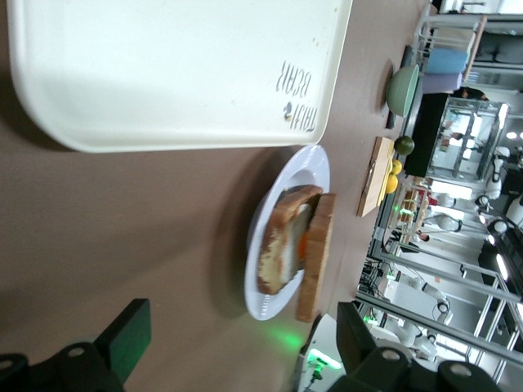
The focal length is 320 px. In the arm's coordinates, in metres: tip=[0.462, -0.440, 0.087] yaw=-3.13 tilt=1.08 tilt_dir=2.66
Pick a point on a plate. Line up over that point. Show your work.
Plate: at (307, 167)
Going straight down, the gripper lands at: (123, 259)
Gap right in the picture ≈ 0.234 m
Gap up in the picture ≈ -0.021 m, after correcting for the viewing angle (in raw pixels, the point is above the landing spot)
Picture right, in the arm's axes = (cos(yaw), sin(yaw)) = (cos(-3.13), sin(-3.13)) = (-1.000, -0.012)
Picture up, in the arm's axes = (-sin(yaw), cos(yaw)) = (0.012, -1.000)
Move = gap right × picture right + gap up × picture up = 0.234 × (-1.000, -0.012) + (-0.021) × (0.012, -1.000) = (-0.234, 0.018) m
Target = tip + move = (0.462, -0.440) + (-0.234, 0.018) = (0.228, -0.422) m
Distance to move = √((-0.234)² + 0.018²) = 0.235 m
Lined up before the move (within 0.02 m)? 0.235 ≥ 0.02, so no
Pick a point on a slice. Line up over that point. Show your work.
Slice: at (320, 229)
Going straight down, the gripper lands at: (123, 259)
Gap right in the picture ≈ 0.156 m
Gap up in the picture ≈ -0.045 m, after correcting for the viewing angle (in raw pixels, the point is above the landing spot)
Picture right, in the arm's axes = (cos(yaw), sin(yaw)) = (cos(-3.13), sin(-3.13)) = (-1.000, -0.012)
Picture up, in the arm's axes = (-sin(yaw), cos(yaw)) = (0.012, -1.000)
Move = gap right × picture right + gap up × picture up = 0.156 × (-1.000, -0.012) + (-0.045) × (0.012, -1.000) = (-0.157, 0.043) m
Target = tip + move = (0.462, -0.440) + (-0.157, 0.043) = (0.305, -0.397) m
Distance to move = √((-0.157)² + 0.043²) = 0.163 m
Lined up before the move (within 0.02 m)? 0.163 ≥ 0.02, so no
